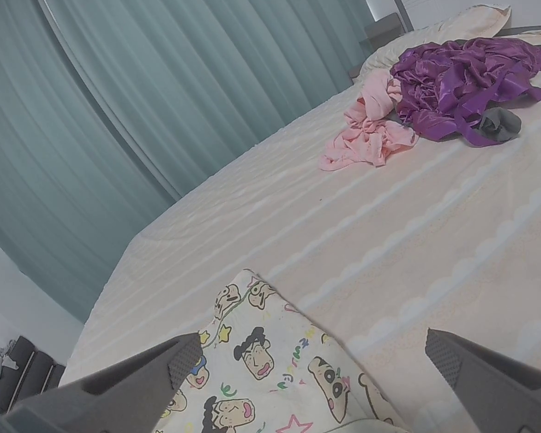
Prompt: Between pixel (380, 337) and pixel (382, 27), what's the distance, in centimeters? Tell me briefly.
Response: The 3D distance between pixel (380, 337) and pixel (382, 27) comes to 173.8cm.

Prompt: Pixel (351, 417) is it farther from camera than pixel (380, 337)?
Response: No.

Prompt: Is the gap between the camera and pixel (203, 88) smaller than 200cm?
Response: Yes.

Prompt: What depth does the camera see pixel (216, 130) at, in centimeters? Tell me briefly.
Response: The z-distance from the camera to pixel (216, 130) is 143.8cm.

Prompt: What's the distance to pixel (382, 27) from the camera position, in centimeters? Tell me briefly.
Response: Pixel (382, 27) sits 116.0cm from the camera.

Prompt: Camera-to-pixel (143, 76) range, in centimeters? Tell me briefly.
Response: By my estimate, pixel (143, 76) is 122.6cm from the camera.

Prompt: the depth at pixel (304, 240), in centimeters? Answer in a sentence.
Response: Relative to the camera, pixel (304, 240) sits at a depth of 33.0cm.

